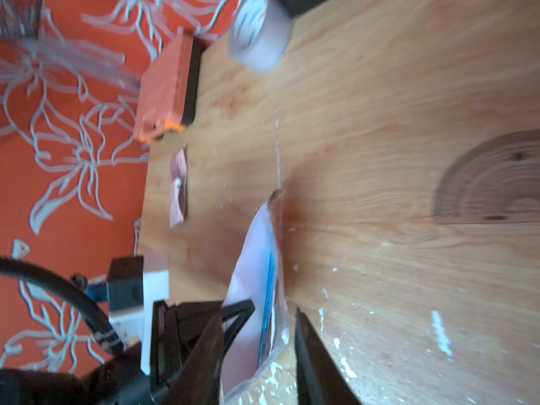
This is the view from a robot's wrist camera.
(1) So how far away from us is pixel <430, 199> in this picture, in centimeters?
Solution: 19.3 cm
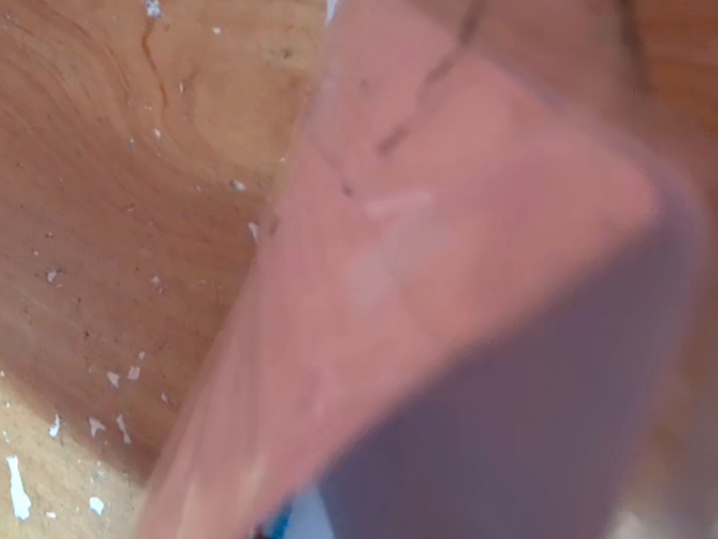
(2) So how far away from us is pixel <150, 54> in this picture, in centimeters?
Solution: 13.5 cm
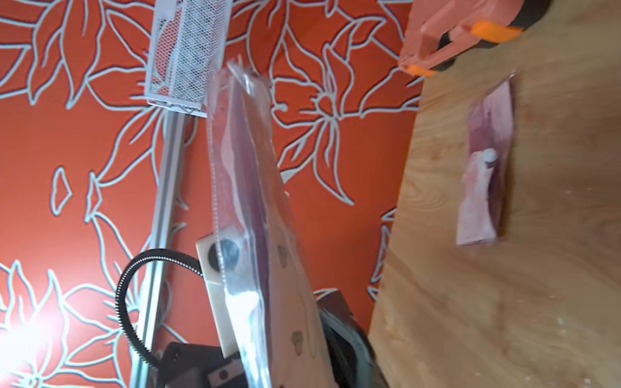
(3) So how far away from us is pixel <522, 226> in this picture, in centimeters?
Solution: 35.6 cm
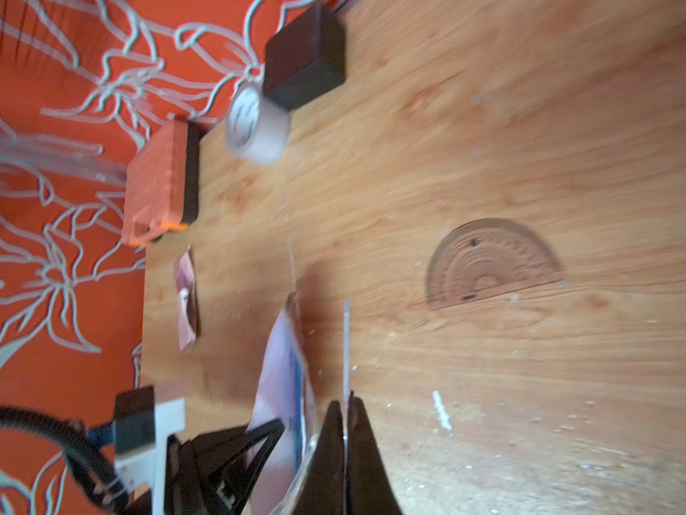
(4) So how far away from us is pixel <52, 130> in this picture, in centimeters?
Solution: 58.5 cm
